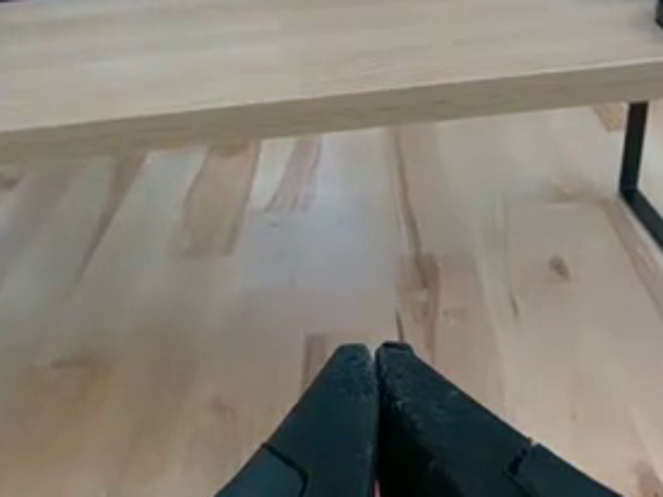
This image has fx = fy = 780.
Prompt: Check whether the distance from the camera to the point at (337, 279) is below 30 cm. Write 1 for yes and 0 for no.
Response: 0

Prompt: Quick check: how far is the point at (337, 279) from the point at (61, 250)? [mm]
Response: It comes to 175 mm.

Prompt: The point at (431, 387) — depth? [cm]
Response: Estimated at 9 cm.

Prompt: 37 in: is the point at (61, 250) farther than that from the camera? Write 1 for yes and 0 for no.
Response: 0

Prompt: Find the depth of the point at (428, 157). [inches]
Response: 21 in from the camera.

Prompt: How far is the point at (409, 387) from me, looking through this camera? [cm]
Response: That's 9 cm.

